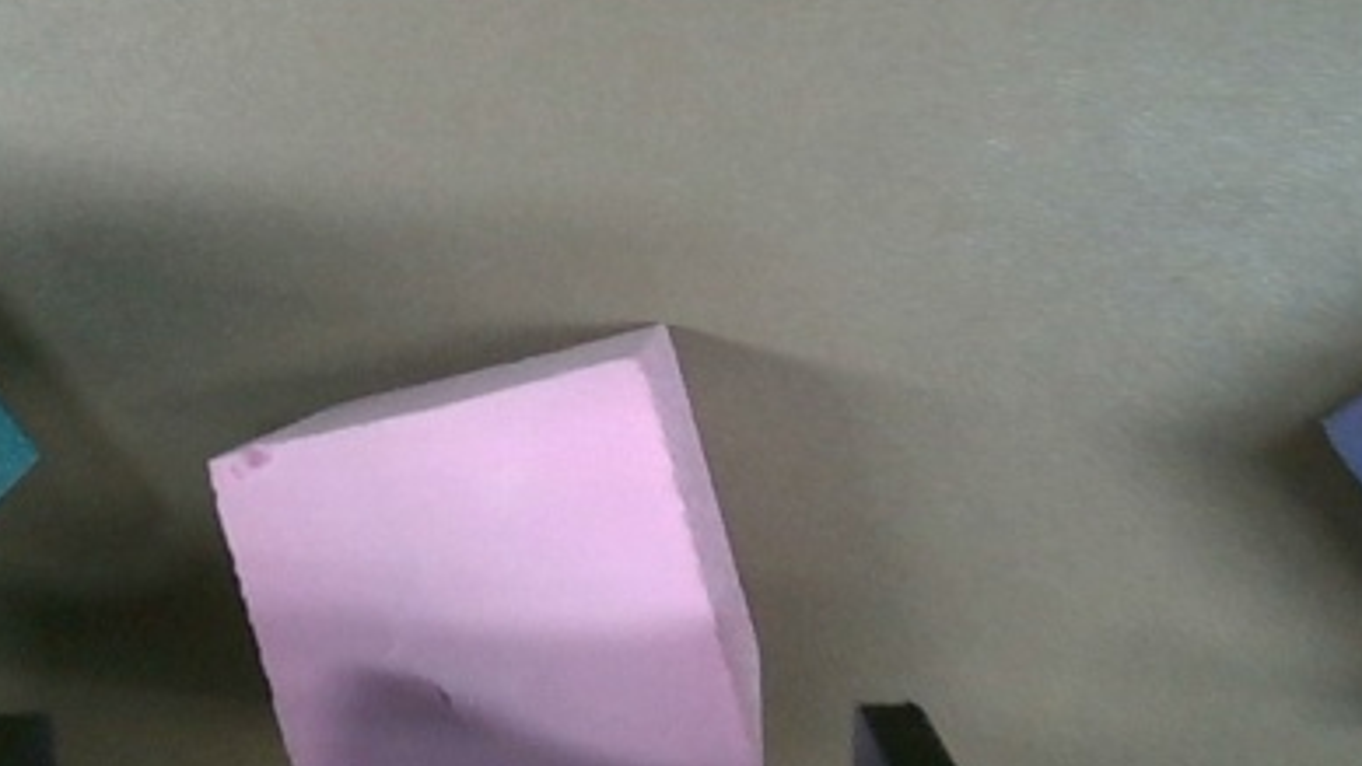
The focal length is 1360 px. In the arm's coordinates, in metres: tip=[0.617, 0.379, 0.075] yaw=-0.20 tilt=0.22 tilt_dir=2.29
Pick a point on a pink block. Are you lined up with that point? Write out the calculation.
Pink block: at (488, 578)
Going straight down, the gripper lands at: (489, 678)
Gap right in the picture ≈ -0.001 m
Gap up in the picture ≈ 0.013 m
Picture right, in the arm's axes = (cos(yaw), sin(yaw)) = (cos(-0.20), sin(-0.20)) = (0.980, -0.199)
Picture up, in the arm's axes = (-sin(yaw), cos(yaw)) = (0.199, 0.980)
Move = gap right * picture right + gap up * picture up = -0.001 * (0.980, -0.199) + 0.013 * (0.199, 0.980) = (0.002, 0.013) m
Goal = tip + move = (0.617, 0.379) + (0.002, 0.013) = (0.619, 0.392) m
Length of the move = sqrt(0.002^2 + 0.013^2) = 0.013 m
Lined up (within 0.02 m)? 0.013 < 0.02, so yes
